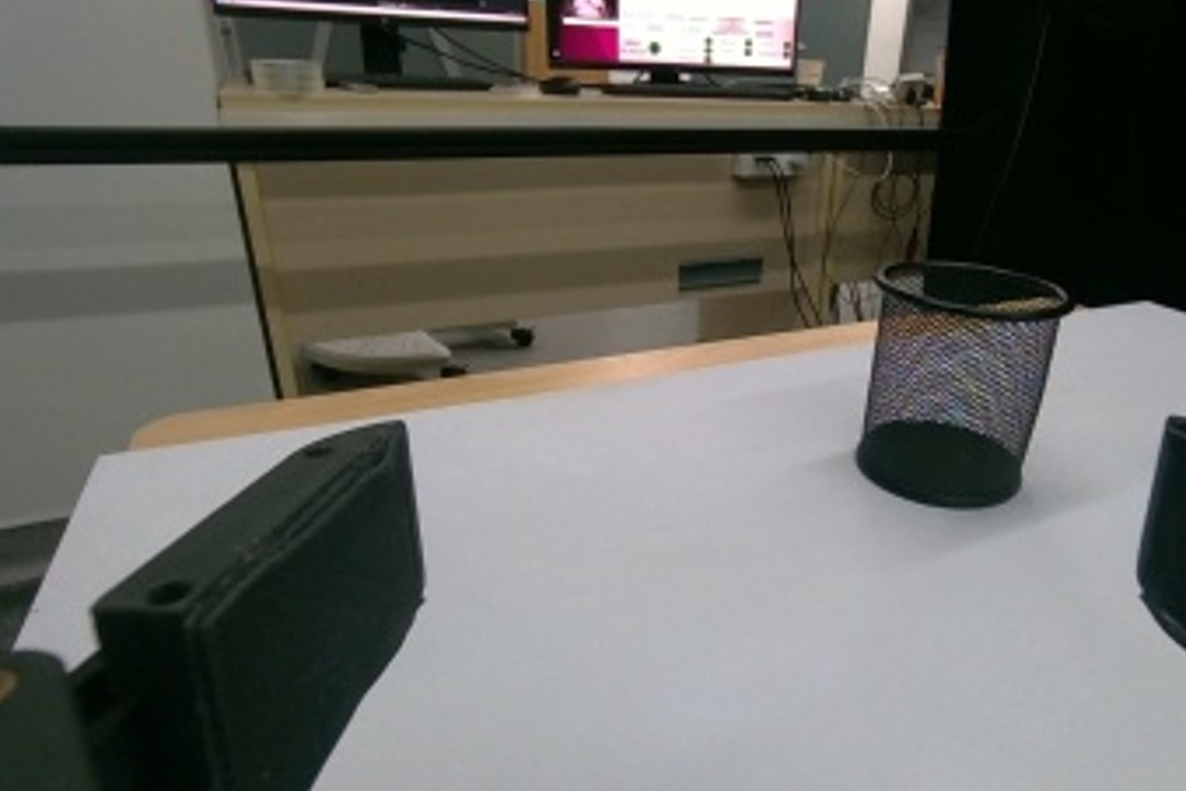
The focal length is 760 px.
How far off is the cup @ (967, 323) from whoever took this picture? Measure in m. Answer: ~0.321 metres
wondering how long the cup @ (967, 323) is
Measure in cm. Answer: ~12.5 centimetres
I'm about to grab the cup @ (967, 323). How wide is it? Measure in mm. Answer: ~75 millimetres
